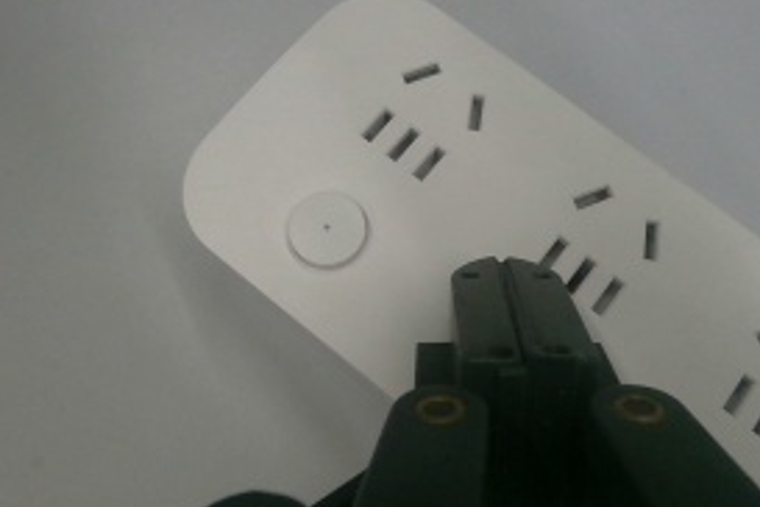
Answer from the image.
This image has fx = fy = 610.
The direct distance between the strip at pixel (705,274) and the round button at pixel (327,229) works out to 7 cm.
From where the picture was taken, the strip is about 11 cm away.
